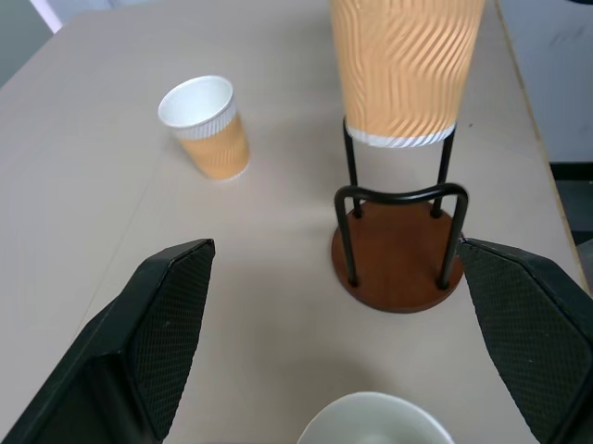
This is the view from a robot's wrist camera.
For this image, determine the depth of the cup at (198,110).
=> It's roughly 36.4cm from the lens.
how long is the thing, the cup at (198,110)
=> That's around 10.0cm.
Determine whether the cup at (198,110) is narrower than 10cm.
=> Yep.
